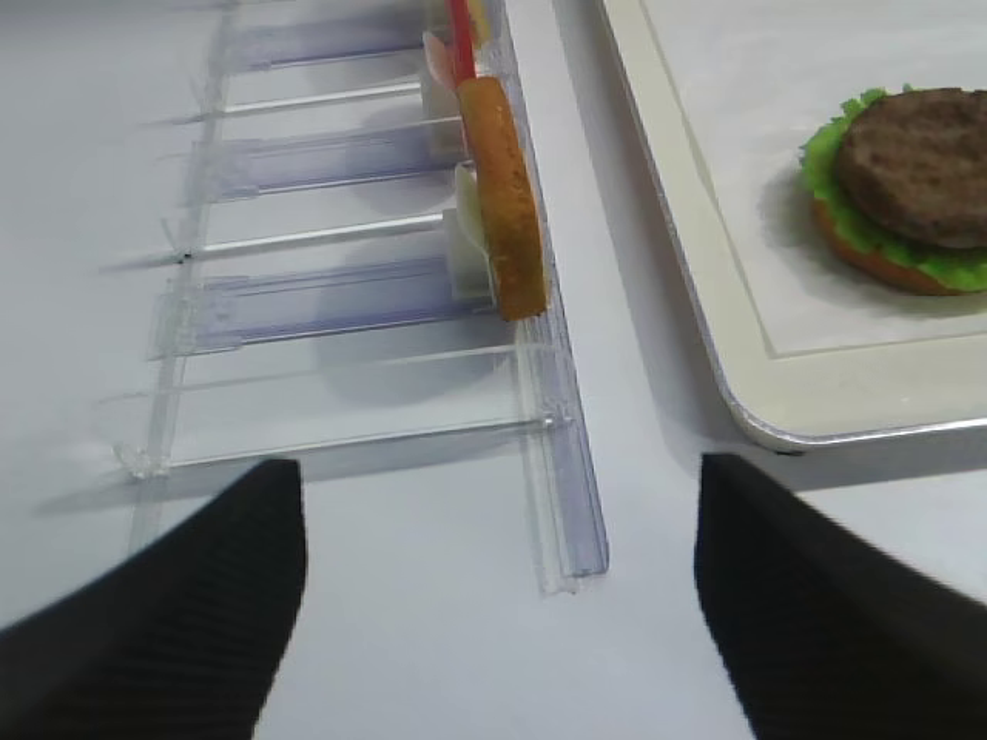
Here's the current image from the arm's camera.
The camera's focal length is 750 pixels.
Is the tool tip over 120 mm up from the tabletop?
yes
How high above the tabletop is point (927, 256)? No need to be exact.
27 mm
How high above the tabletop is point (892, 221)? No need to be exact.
38 mm
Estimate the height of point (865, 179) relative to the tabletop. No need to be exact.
44 mm
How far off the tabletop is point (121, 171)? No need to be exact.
0 mm
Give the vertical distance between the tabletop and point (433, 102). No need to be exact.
37 mm
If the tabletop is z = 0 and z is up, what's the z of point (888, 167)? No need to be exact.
46 mm
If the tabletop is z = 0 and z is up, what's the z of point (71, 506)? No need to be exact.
0 mm
